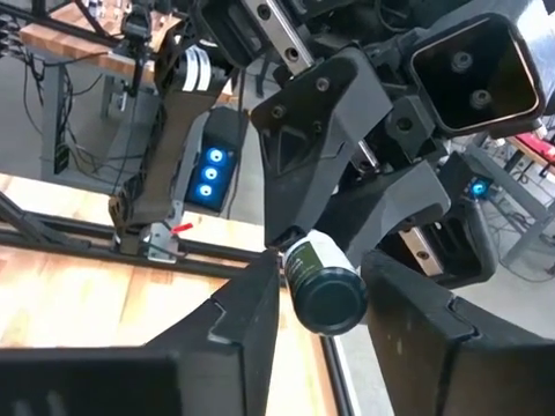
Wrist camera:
What's the distance from my viewpoint to the spot at (214, 245)?
Answer: approx. 78 centimetres
Is the spot at (512, 280) farther from the camera than the spot at (50, 30)?
Answer: yes
i need the depth for the spot at (143, 67)
Answer: approx. 144 centimetres
The spot at (524, 222) — depth?
Answer: approx. 319 centimetres
How far off is the spot at (512, 280) from the spot at (60, 79)?
Answer: approx. 329 centimetres
Kindly provide the distance between the spot at (143, 67) and the spot at (524, 222).
Answer: approx. 325 centimetres
